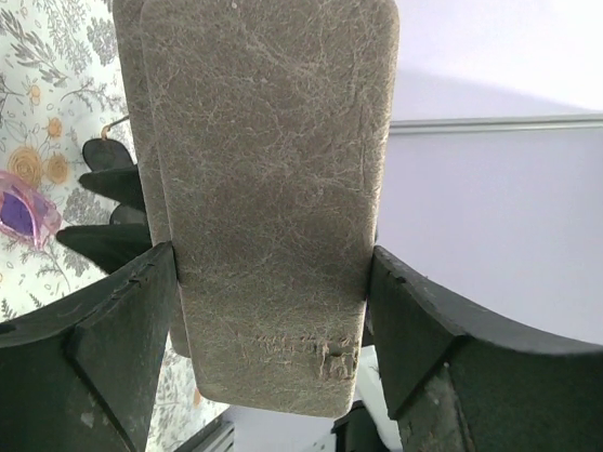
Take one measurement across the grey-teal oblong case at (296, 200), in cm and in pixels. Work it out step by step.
Physical size: about 6.4 cm
Edge pixels: (166, 200), (378, 200)
Apparent size = 378 - 166 = 212 px
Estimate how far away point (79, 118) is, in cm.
43.7
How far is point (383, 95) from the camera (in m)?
0.107
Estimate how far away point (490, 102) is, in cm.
90.8
